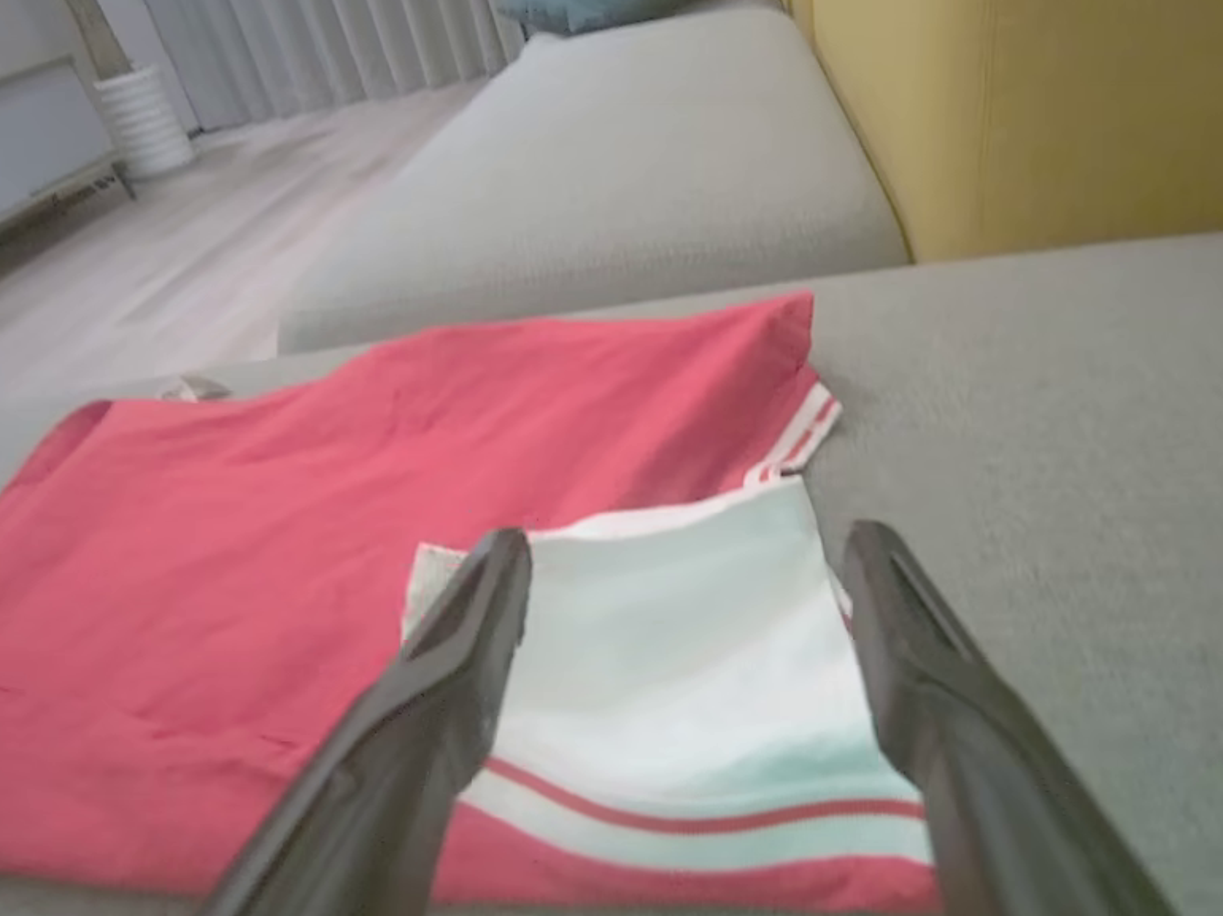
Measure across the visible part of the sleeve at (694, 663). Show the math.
True size ~ 11.4 cm
Opposite edges: (687, 903), (700, 502)
Apparent size = sqrt((700 - 687)**2 + (903 - 502)**2) = 401 px
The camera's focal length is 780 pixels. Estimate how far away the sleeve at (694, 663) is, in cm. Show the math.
Distance = focal length * true size / apparent size = 780 * 11.4 / 401 = 22.2 cm
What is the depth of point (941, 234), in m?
0.595
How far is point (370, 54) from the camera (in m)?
3.506
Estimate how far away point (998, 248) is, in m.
0.556
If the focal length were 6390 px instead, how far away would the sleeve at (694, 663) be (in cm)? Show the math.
Distance = focal length * true size / apparent size = 6390 * 11.4 / 401 = 181.7 cm
